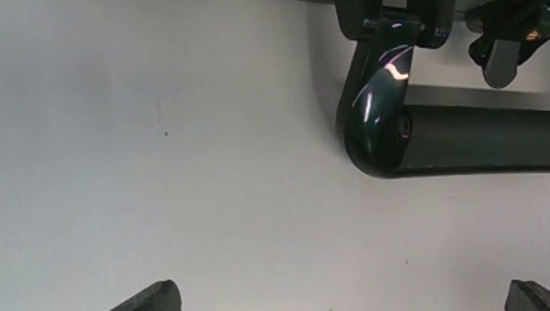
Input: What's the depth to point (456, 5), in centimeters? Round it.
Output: approx. 22 cm
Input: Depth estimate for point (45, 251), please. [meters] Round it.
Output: approx. 0.19 m
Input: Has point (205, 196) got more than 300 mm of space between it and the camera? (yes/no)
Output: no
